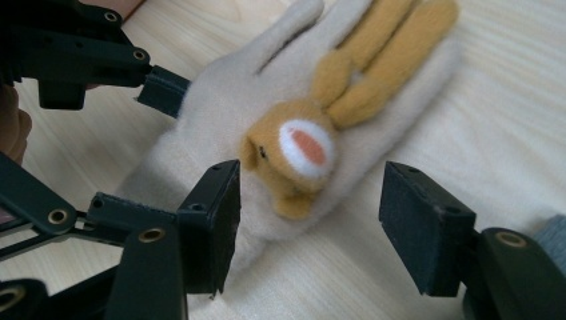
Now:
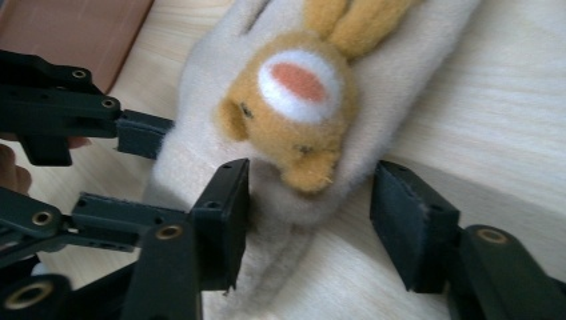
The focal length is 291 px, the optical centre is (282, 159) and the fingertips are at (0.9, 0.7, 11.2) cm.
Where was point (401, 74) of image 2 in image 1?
[366, 149]
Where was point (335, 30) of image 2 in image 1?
[333, 106]
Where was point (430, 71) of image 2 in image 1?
[383, 151]
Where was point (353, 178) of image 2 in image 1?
[321, 212]
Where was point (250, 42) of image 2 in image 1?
[263, 85]
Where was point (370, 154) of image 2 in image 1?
[335, 198]
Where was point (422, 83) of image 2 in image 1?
[377, 158]
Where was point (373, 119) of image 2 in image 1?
[342, 175]
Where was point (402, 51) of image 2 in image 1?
[370, 132]
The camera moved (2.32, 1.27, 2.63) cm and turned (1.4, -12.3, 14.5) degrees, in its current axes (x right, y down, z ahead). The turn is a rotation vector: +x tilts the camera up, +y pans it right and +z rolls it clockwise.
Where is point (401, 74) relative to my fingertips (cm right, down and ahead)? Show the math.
In image 1: (366, 149)
Lens distortion: small
Without the rotation = (366, 149) rotated by (-1.4, 12.3, -14.5) degrees = (433, 125)
Disparity in y = 125 - 74 = 51 px
Pixels from centre = 125 - 159 = -34 px
Depth = (focal length * move down - pixels from centre * move ahead) / disparity = (291 * 1.27 - (-34) * 2.63) / 51 = (369.57 - (-89.42)) / 51 = 458.99 / 51 = 9.0 cm
Right of the camera = (x - centre x) * depth / focal length = (401 - 282) * 9.0 / 291 = 3.7 cm
Down from the camera = (y - centre y) * depth / focal length = (74 - 159) * 9.0 / 291 = -2.6 cm
From the fingertips = (right, down, depth) - fingertips = (3.7, -2.6, 9.0) - (0.9, 0.7, 11.2) = (2.8, -3.3, -2.2) cm
Is that point where the fingertips would close? no
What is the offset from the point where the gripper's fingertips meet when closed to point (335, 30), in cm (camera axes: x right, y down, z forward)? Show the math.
In image 1: (333, 106)
Lens distortion: small
Without the rotation = (333, 106) rotated by (-1.4, 12.3, -14.5) degrees = (385, 91)
Disparity in y = 91 - 30 = 61 px
Pixels from centre = 91 - 159 = -68 px
Depth = (focal length * move down - pixels from centre * move ahead) / disparity = (291 * 1.27 - (-68) * 2.63) / 61 = (369.57 - (-178.84)) / 61 = 548.41 / 61 = 9.0 cm
Right of the camera = (x - centre x) * depth / focal length = (335 - 282) * 9.0 / 291 = 1.6 cm
Down from the camera = (y - centre y) * depth / focal length = (30 - 159) * 9.0 / 291 = -4.0 cm
From the fingertips = (right, down, depth) - fingertips = (1.6, -4.0, 9.0) - (0.9, 0.7, 11.2) = (0.7, -4.7, -2.2) cm
Is that point where the fingertips would close? no
